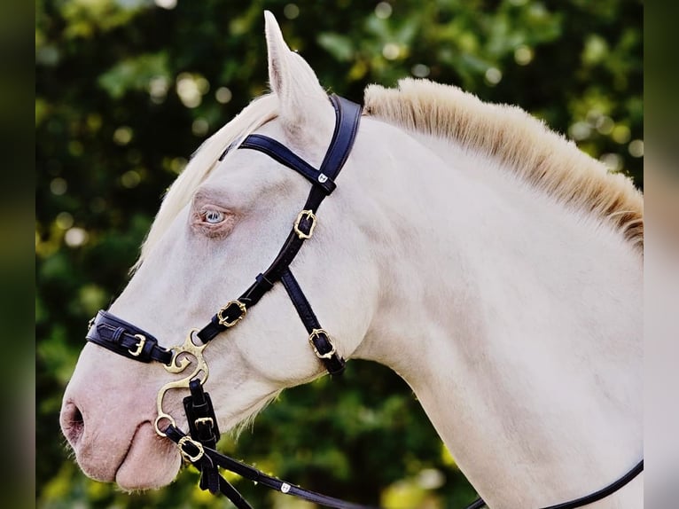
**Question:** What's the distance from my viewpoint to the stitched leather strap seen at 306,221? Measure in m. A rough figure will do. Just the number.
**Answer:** 1.4

